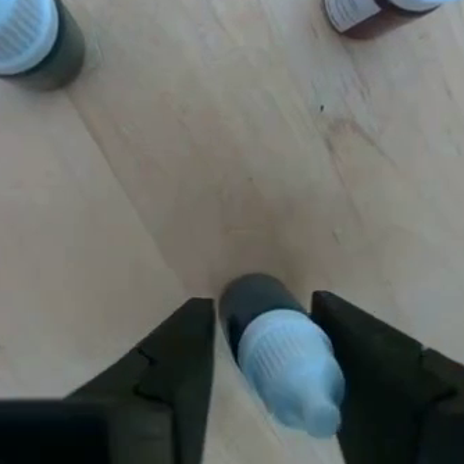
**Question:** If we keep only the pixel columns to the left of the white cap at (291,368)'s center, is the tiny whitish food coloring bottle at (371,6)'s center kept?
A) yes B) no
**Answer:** B

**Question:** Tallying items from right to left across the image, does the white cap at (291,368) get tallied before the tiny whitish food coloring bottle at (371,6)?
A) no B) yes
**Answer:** A

